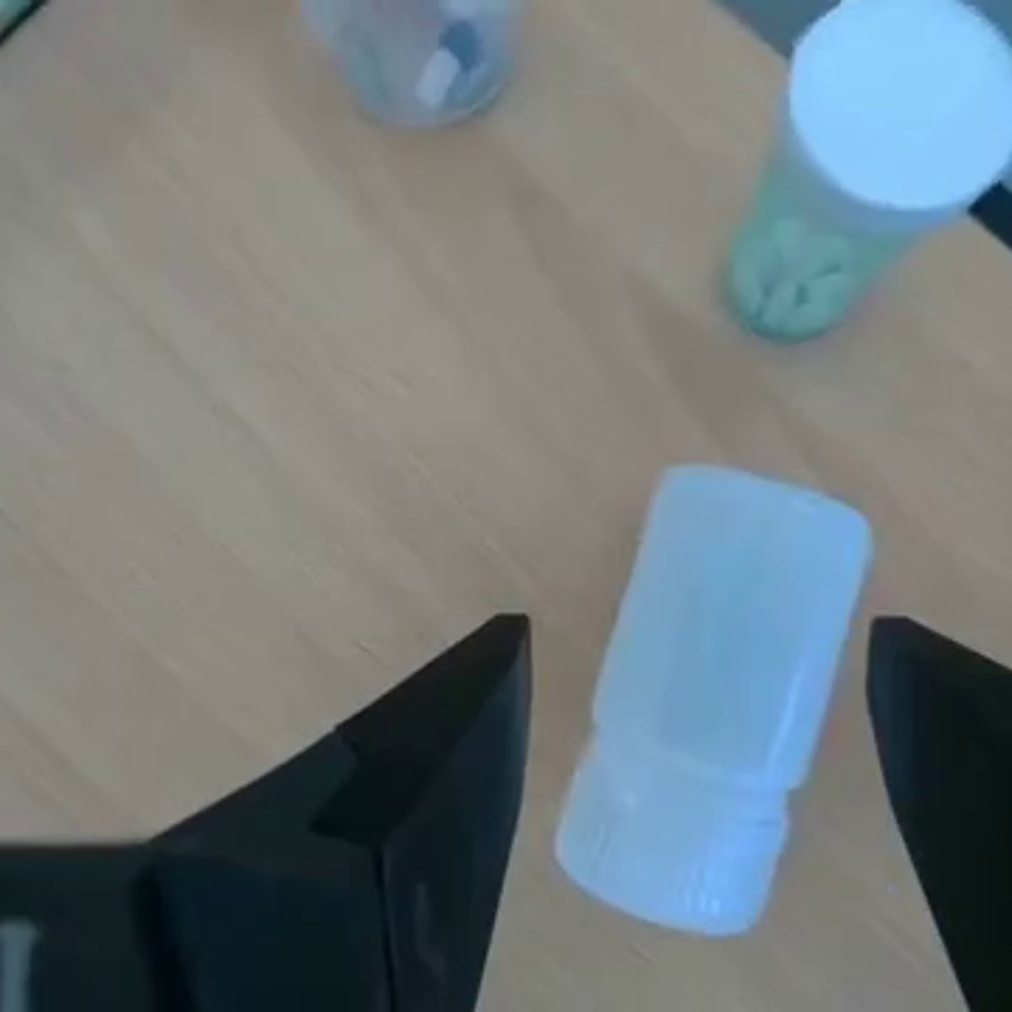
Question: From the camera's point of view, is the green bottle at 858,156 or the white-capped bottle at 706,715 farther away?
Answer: the white-capped bottle

